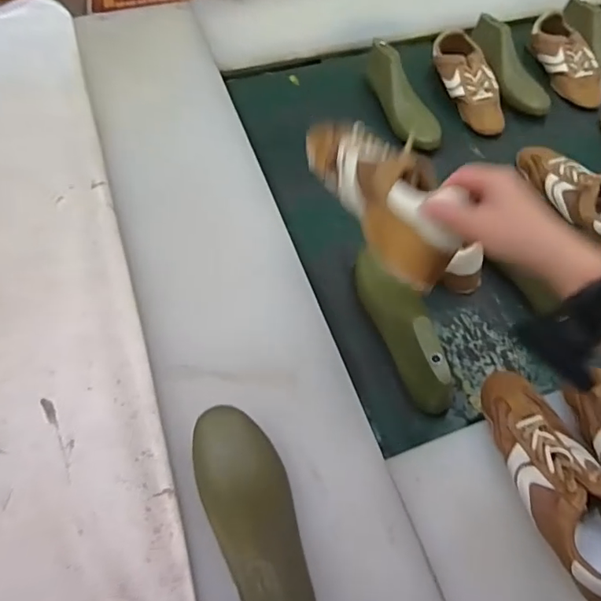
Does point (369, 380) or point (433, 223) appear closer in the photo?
point (433, 223)

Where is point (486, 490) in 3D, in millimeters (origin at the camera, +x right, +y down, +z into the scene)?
(218, 221, 565)

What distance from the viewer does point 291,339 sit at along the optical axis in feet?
2.238

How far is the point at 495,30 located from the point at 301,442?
91.8 cm

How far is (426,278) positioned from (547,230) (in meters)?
0.112

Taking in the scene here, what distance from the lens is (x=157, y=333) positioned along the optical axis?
68.8 centimetres

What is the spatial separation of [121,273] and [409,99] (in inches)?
23.60

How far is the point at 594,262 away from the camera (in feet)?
1.048

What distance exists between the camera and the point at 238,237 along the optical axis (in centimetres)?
75.4

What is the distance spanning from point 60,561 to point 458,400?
1.611 feet

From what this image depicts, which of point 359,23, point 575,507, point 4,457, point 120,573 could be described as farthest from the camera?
point 359,23

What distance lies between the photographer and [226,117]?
0.930 meters

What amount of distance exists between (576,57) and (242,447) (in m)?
1.042

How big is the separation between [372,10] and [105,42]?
58.5cm

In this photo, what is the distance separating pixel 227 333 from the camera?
682 mm

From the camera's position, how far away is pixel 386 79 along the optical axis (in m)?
0.957

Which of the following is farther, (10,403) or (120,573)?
(10,403)

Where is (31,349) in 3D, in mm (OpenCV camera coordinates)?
(-341, 63, 708)

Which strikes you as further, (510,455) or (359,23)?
(359,23)

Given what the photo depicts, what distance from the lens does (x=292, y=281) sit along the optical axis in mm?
727

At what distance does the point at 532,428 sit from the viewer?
0.557 meters

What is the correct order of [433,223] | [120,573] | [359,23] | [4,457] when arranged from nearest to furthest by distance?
1. [433,223]
2. [120,573]
3. [4,457]
4. [359,23]

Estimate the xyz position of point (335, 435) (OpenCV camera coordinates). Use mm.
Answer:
(46, 165, 618)
